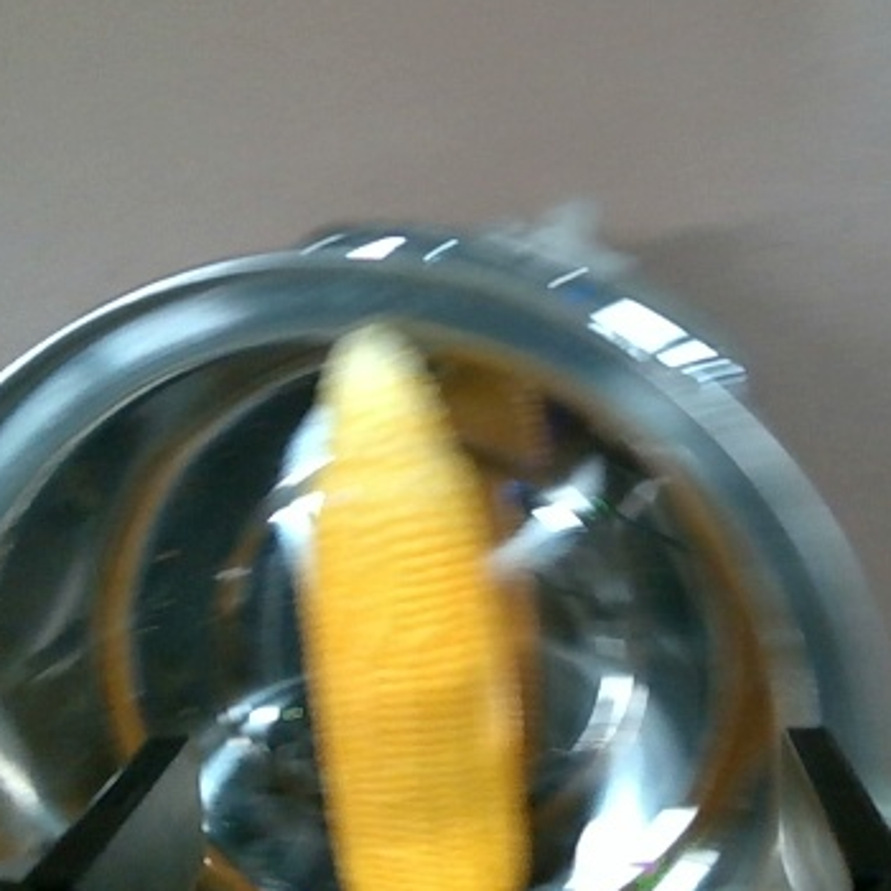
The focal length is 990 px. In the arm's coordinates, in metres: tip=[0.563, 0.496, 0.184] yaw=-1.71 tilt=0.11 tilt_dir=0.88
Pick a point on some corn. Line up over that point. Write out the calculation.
Corn: at (408, 665)
Where the gripper would land: (528, 657)
Offset right in the image ≈ -0.023 m
Offset up in the image ≈ 0.003 m
Image right, in the arm's axes = (cos(yaw), sin(yaw)) = (cos(-1.71), sin(-1.71)) = (-0.139, -0.990)
Image up, in the arm's axes = (-sin(yaw), cos(yaw)) = (0.990, -0.139)
Move = offset right × image right + offset up × image up = -0.023 × (-0.139, -0.990) + 0.003 × (0.990, -0.139) = (0.006, 0.022) m
Goal = tip + move = (0.563, 0.496) + (0.006, 0.022) = (0.569, 0.518) m
Distance to move = √(0.006² + 0.022²) = 0.023 m
Lined up before the move (within 0.02 m)? 0.023 ≥ 0.02, so no
